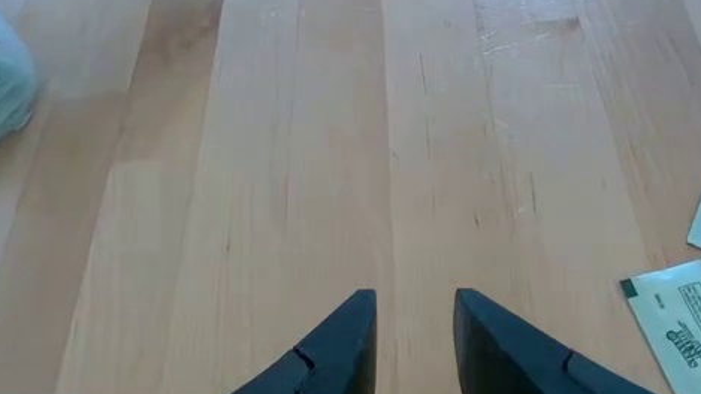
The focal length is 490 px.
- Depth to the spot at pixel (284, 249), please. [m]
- 0.203 m
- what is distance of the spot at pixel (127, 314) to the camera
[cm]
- 20.1 cm
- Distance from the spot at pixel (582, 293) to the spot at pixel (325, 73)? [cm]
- 15.7 cm
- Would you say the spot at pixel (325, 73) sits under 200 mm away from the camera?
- no
